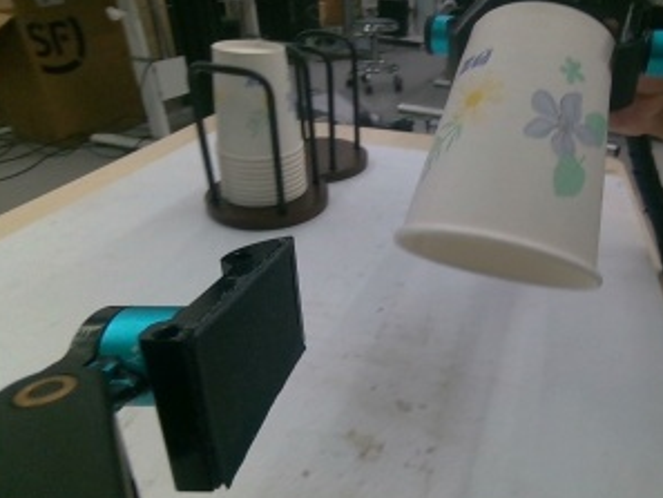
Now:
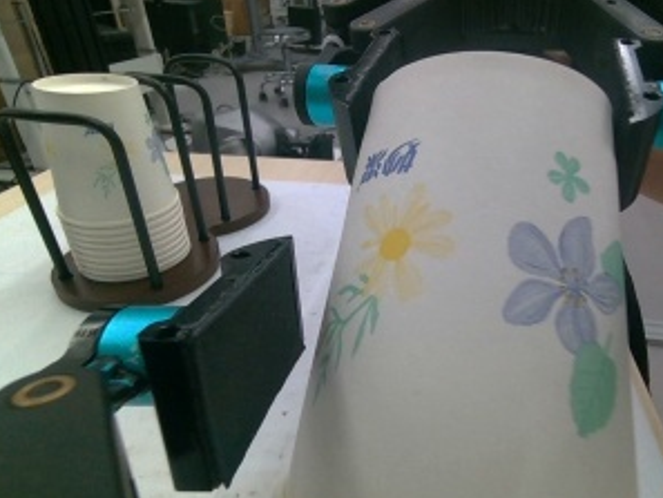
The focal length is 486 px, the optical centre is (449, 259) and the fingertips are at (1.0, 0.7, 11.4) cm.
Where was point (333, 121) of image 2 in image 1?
[447, 48]
